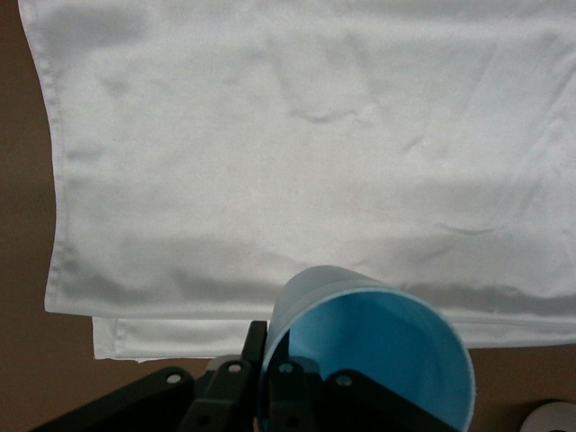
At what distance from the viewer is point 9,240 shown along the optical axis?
341mm

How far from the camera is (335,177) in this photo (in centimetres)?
33.4

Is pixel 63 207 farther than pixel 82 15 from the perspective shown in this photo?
Yes

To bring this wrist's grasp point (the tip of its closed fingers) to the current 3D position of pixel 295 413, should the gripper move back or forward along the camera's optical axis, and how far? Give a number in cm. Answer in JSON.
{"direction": "back", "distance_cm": 7.6}

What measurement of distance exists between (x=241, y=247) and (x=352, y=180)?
12.5cm

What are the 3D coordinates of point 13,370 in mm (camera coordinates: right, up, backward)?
(-284, -154, -355)

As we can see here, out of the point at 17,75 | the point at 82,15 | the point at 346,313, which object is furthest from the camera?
the point at 17,75

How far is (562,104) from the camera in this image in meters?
0.33

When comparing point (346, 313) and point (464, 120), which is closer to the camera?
point (346, 313)

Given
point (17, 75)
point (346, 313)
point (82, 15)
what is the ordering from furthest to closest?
point (17, 75) → point (82, 15) → point (346, 313)

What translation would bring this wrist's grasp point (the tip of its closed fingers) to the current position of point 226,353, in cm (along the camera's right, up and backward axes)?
(-5.4, -7.1, -18.3)

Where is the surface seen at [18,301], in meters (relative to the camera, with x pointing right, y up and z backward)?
(-0.274, -0.082, -0.348)

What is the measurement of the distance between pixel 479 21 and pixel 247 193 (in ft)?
0.87

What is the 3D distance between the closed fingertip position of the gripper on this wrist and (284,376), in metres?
0.05

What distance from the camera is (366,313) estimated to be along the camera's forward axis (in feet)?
0.67

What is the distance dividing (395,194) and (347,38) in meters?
0.15

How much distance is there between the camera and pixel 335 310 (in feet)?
0.70

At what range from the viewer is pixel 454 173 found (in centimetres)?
33.4

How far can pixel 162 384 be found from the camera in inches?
4.18

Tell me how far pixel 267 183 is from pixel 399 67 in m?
0.16

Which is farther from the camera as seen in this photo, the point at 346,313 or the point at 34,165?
the point at 34,165

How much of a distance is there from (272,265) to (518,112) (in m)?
0.28

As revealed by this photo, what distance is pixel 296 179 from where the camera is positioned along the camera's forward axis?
0.33 metres

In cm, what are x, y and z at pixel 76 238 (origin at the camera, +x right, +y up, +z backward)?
(-20.9, -1.9, -33.7)

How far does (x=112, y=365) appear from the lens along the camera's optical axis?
0.36m

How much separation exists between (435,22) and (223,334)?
1.169ft

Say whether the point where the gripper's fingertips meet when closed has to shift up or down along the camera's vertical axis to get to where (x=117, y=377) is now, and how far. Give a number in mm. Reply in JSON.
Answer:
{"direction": "down", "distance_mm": 101}
